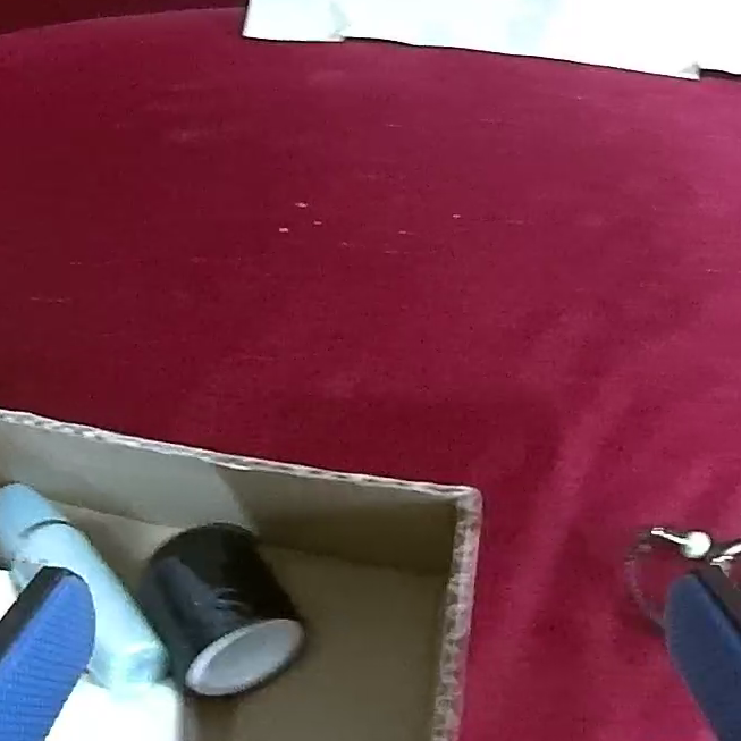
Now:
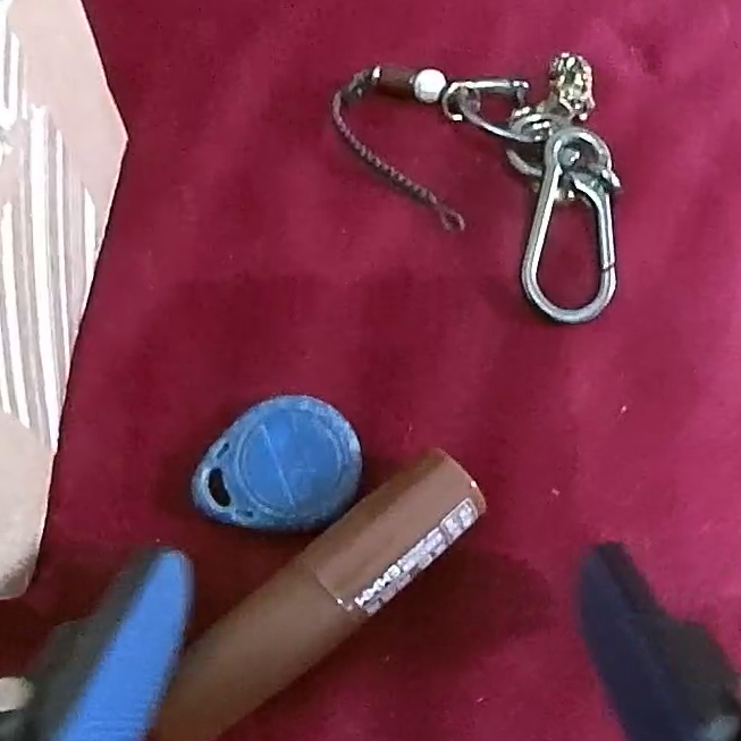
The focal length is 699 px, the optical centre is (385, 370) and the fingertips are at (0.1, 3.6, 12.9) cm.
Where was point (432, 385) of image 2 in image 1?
out of view
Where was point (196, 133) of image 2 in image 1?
[512, 567]
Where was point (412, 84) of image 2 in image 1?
[682, 545]
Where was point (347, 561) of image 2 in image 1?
out of view
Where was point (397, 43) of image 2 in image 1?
[668, 485]
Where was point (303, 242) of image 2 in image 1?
[596, 673]
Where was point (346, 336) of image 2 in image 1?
out of view
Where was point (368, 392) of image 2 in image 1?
out of view
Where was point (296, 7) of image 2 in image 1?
[582, 432]
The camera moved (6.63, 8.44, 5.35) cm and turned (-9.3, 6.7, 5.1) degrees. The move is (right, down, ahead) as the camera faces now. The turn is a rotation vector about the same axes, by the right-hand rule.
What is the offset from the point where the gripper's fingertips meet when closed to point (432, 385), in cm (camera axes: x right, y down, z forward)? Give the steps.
Same point in image 1: out of view, so can't triangulate
Depth ≈ 14.4 cm
Right of the camera = (x − centre x) × depth ÷ focal length = (432 − 385) × 14.4 ÷ 699 = 1.0 cm
Down from the camera = (y − centre y) × depth ÷ focal length = (385 − 370) × 14.4 ÷ 699 = 0.3 cm
From the fingertips = (right, down, depth) − fingertips = (1.0, 0.3, 14.4) − (0.1, 3.6, 12.9) = (0.9, -3.3, 1.5) cm
Is that point where the fingertips would close? no
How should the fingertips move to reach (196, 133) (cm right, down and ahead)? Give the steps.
Same point in image 1: (512, 567)
Lens distortion: too large to triangulate
Depth ≈ 16.5 cm
Right of the camera ≈ -4.8 cm
Down from the camera ≈ -6.0 cm
From the fingertips = (right, down, depth) − fingertips = (-4.8, -6.0, 16.5) − (0.1, 3.6, 12.9) = (-4.9, -9.6, 3.6) cm
Is that point where the fingertips would close? no
